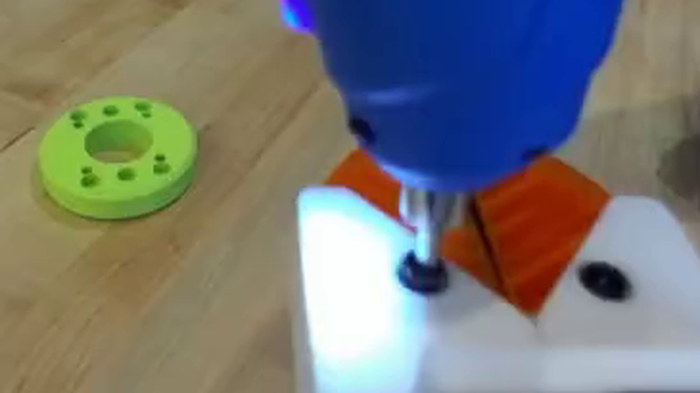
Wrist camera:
The real-world width of the lime-green disc @ 116,152 is close to 8 cm.
